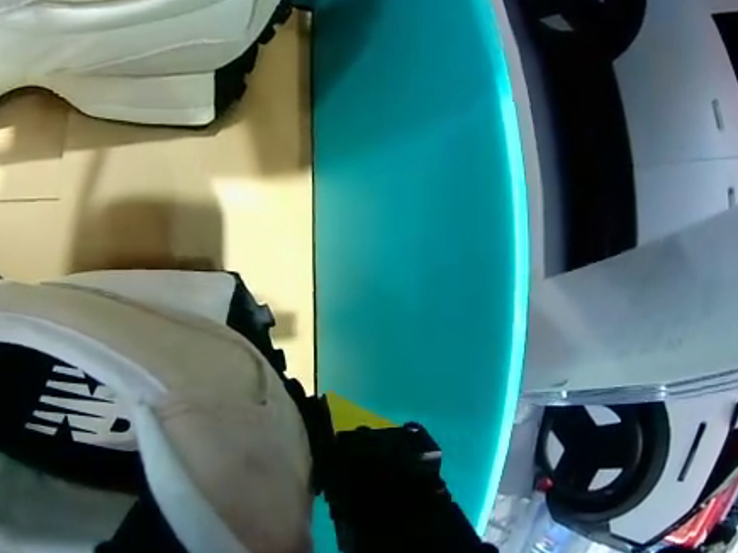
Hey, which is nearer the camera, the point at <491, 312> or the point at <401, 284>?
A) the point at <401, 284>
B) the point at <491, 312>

B

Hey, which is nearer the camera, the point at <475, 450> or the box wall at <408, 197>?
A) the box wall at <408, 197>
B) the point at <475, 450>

B

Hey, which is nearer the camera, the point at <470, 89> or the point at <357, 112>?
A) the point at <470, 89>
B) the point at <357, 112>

A

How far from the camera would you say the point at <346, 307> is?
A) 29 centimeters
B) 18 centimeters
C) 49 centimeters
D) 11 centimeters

B

